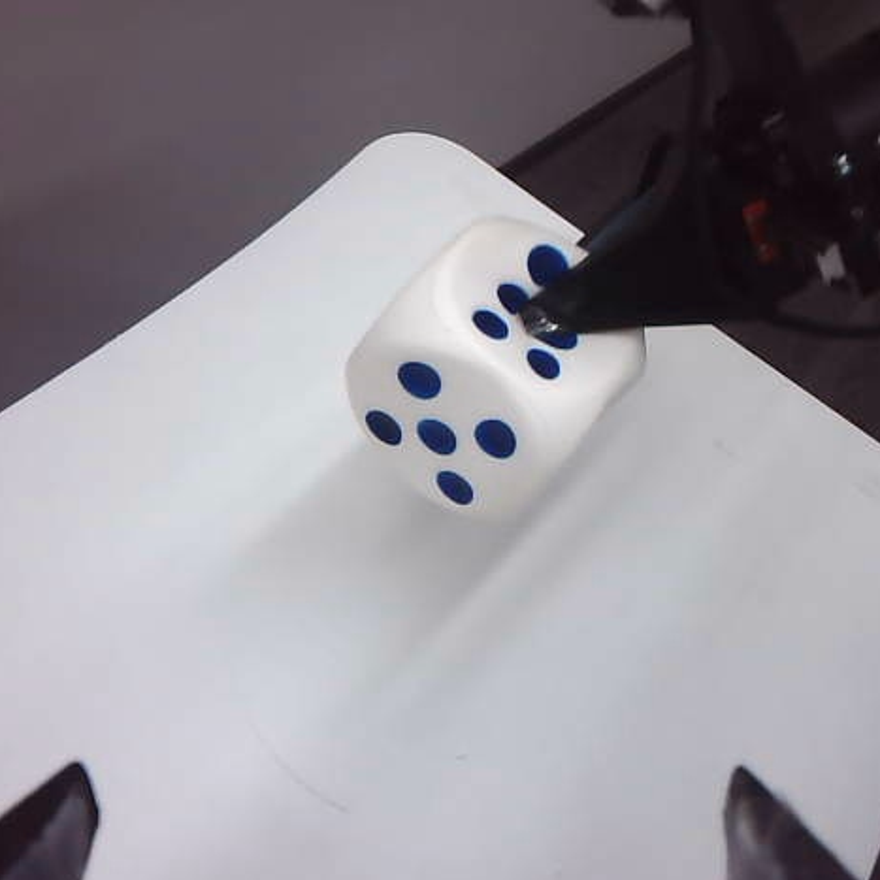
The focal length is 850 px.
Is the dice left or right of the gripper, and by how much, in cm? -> Right by 0.3 cm
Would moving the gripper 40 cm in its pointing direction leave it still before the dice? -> No
